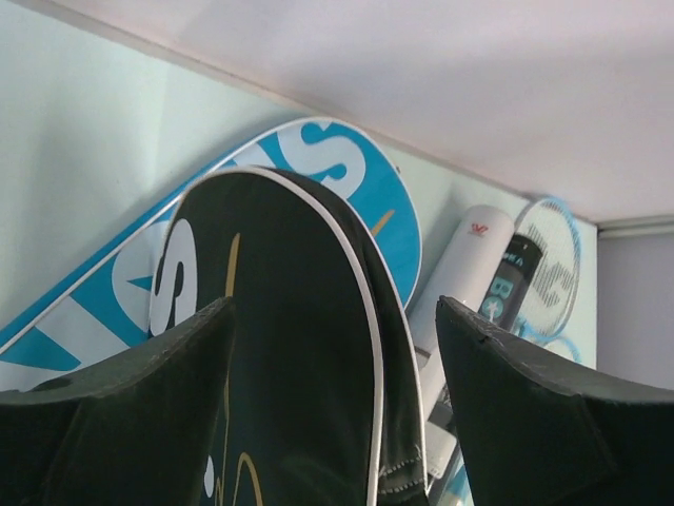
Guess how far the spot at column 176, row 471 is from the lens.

Looks like 0.094 m.

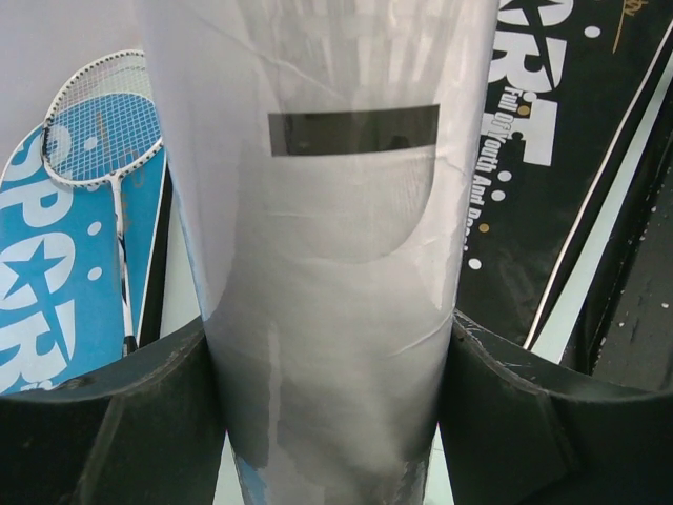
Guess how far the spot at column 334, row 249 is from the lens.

Looks like 0.071 m.

